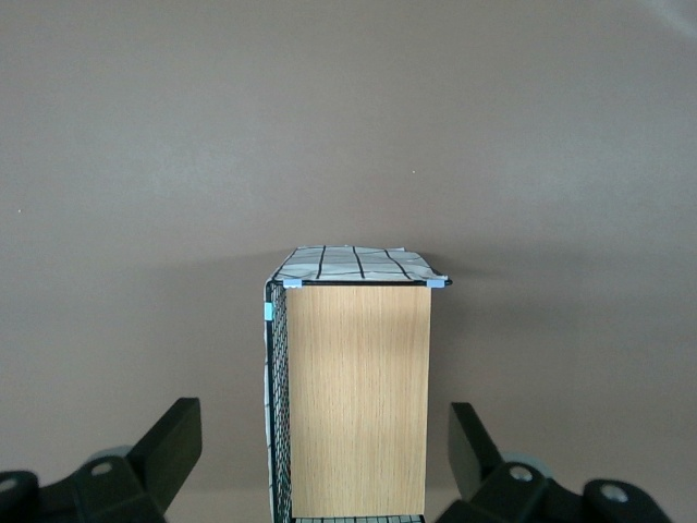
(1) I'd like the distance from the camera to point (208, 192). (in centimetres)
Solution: 52.6 centimetres
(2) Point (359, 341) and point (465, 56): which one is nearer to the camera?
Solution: Point (359, 341)
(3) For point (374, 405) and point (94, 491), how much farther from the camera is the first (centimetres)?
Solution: 31.4 centimetres
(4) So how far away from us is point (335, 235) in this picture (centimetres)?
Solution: 54.2 centimetres
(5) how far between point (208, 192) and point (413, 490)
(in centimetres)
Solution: 41.1 centimetres
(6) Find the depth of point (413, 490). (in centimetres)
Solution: 41.8 centimetres
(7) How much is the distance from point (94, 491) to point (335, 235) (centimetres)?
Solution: 46.3 centimetres
